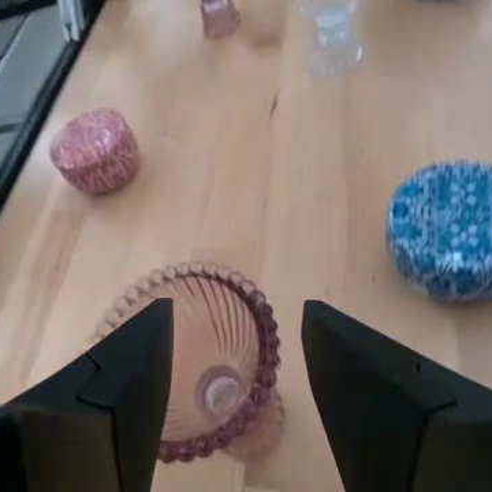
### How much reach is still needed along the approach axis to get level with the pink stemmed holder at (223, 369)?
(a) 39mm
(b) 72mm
(a) 39mm

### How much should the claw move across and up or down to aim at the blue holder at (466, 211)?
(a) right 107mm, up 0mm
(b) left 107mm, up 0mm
(a) right 107mm, up 0mm

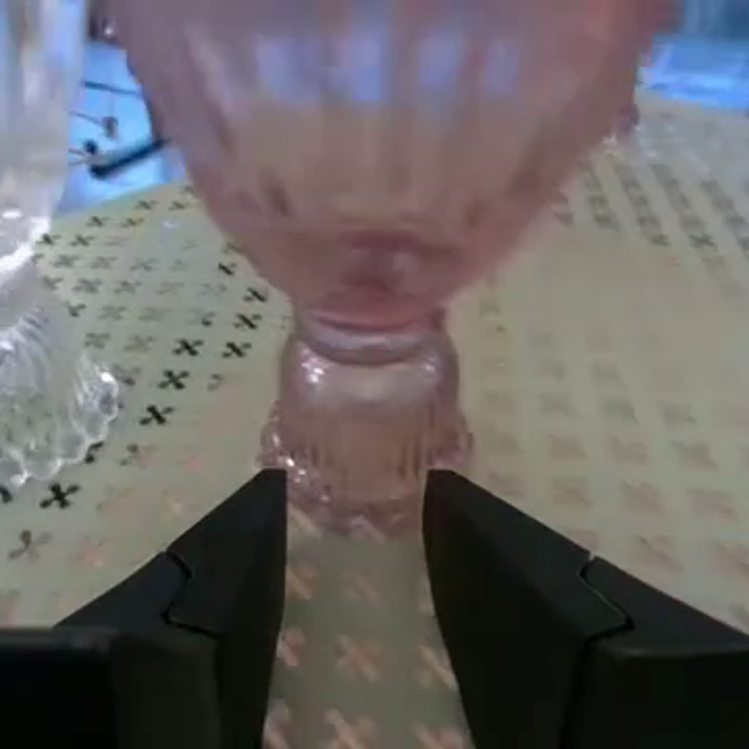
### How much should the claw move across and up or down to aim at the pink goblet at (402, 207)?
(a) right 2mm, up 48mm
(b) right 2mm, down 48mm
(a) right 2mm, up 48mm

